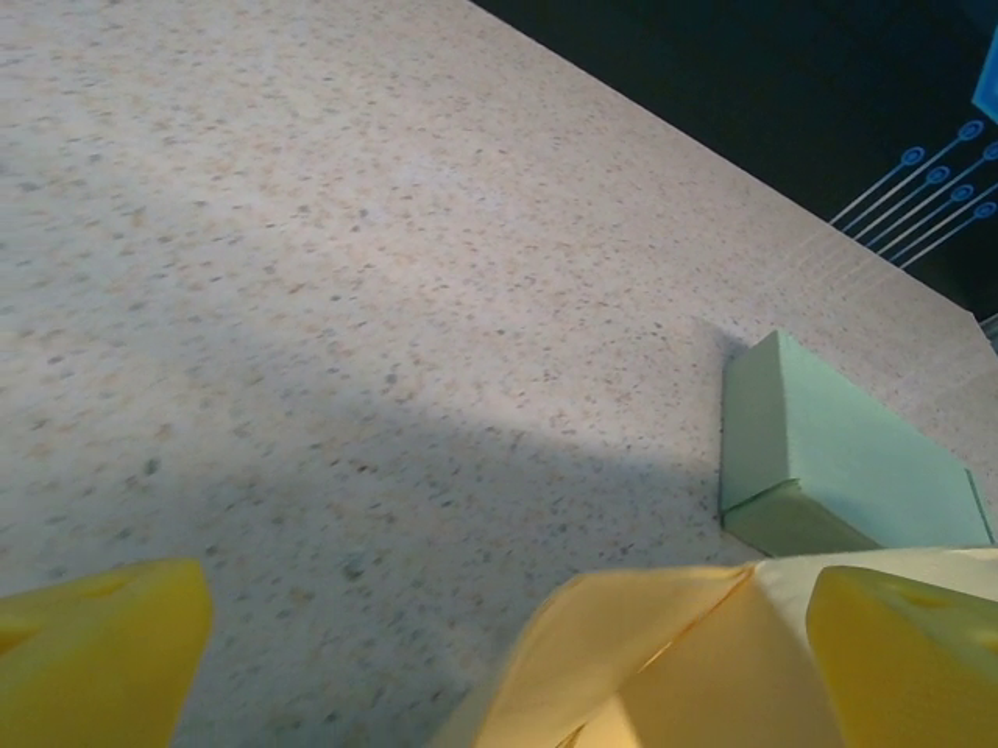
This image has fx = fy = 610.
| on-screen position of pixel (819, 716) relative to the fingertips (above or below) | Below. |
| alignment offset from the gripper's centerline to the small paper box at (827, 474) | Right by 14.2 cm, down by 8.9 cm. |
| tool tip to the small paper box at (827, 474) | 22.7 cm. |
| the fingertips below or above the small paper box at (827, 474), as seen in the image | Below. |
